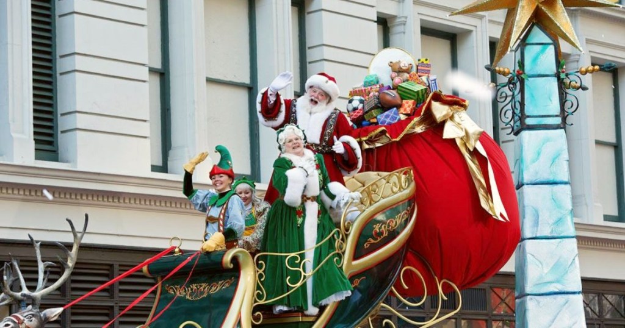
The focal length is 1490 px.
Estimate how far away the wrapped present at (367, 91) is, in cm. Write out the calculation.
Opposite edges: (349, 91), (382, 87)
Actual size ≈ 33.4 cm
Size in the image = √((382 - 349)² + (91 - 87)²) = 33 px
Distance from the camera = focal length × actual size / size in the image = 1490 × 33.4 / 33 = 1508.1 cm
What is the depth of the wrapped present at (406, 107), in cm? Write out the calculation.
Opposite edges: (399, 108), (416, 108)
Actual size ≈ 16.3 cm
Size in the image = 416 - 399 = 17 px
Distance from the camera = focal length × actual size / size in the image = 1490 × 16.3 / 17 = 1428.6 cm
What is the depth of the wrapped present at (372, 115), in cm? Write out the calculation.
Opposite edges: (365, 119), (381, 108)
Actual size ≈ 18.8 cm
Size in the image = √((381 - 365)² + (119 - 108)²) = 19 px
Distance from the camera = focal length × actual size / size in the image = 1490 × 18.8 / 19 = 1474.3 cm
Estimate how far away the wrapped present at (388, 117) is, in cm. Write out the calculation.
Opposite edges: (377, 121), (399, 113)
Actual size ≈ 23.3 cm
Size in the image = √((399 - 377)² + (121 - 113)²) = 23 px
Distance from the camera = focal length × actual size / size in the image = 1490 × 23.3 / 23 = 1509.4 cm
